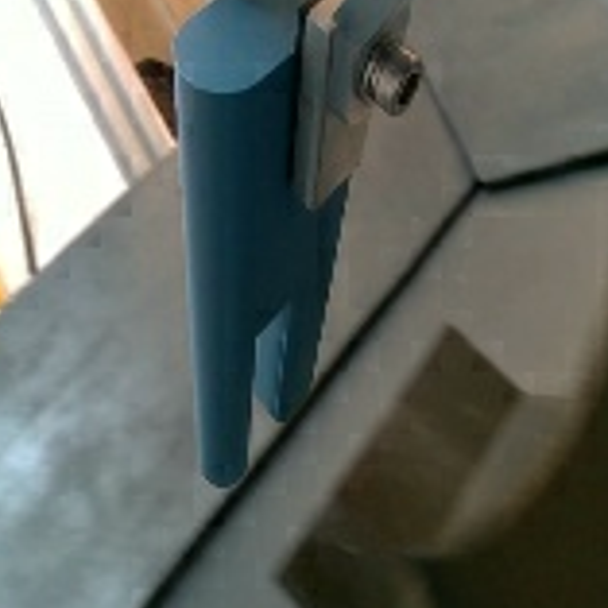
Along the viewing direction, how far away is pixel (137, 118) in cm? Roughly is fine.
53 cm.

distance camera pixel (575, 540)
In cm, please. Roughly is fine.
17 cm.

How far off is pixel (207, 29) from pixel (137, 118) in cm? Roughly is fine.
44 cm.

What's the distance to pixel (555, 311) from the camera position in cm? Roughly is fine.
32 cm.

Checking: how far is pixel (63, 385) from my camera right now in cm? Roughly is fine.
39 cm.

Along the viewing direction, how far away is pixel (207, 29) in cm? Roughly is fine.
12 cm.

